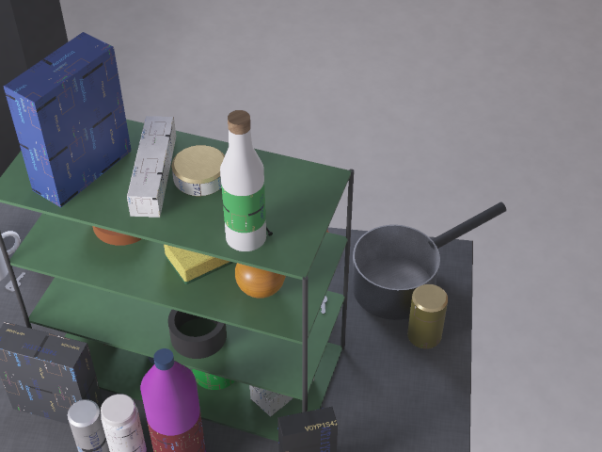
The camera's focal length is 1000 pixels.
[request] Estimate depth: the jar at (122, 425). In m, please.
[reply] 1.65 meters.
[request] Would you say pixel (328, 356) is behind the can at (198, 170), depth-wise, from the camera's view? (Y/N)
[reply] Y.
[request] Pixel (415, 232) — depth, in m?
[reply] 2.00 meters.
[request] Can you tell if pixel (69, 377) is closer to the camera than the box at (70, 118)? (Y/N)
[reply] N.
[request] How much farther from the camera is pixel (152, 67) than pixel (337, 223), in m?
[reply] 0.56 meters.
